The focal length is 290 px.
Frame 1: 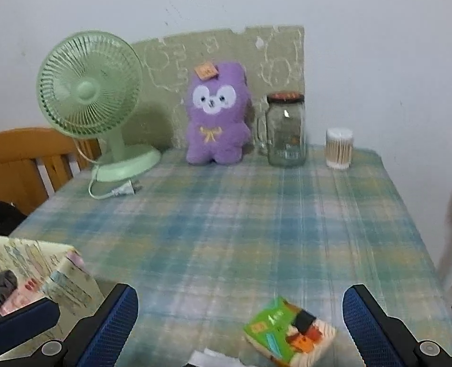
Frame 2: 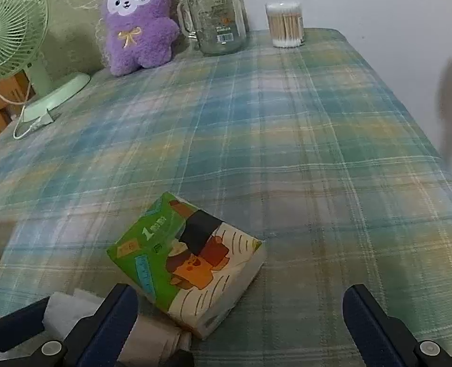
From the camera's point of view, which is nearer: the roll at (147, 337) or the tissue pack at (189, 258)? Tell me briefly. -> The roll, by the look of it.
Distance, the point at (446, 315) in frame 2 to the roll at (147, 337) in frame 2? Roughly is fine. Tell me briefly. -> 149 millimeters
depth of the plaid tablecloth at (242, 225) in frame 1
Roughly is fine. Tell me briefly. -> Roughly 416 millimeters from the viewpoint.
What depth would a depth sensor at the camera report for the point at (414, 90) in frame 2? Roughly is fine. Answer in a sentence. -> That's 544 millimeters.
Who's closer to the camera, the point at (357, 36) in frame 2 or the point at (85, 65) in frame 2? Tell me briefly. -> Should be the point at (357, 36) in frame 2.
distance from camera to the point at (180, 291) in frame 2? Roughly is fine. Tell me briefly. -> Somewhere near 126 millimeters.
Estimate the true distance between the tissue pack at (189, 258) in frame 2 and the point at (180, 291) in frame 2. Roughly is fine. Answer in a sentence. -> They're about 18 millimeters apart.
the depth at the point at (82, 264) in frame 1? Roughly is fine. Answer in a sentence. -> It's about 249 millimeters away.
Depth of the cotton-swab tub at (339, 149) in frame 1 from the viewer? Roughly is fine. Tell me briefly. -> About 526 millimeters.
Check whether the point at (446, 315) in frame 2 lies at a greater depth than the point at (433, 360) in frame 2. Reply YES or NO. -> YES
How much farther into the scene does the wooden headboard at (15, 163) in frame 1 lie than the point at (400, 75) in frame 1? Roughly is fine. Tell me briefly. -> Around 315 millimeters, I think.
